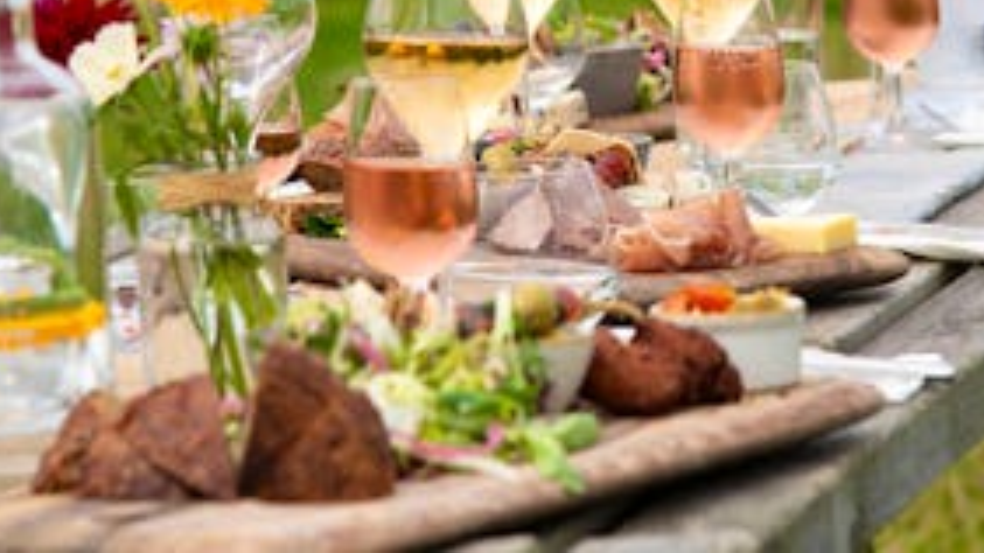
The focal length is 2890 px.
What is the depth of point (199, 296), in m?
1.704
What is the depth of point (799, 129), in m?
2.314
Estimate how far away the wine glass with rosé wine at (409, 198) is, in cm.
173.0
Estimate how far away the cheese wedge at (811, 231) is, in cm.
203.3
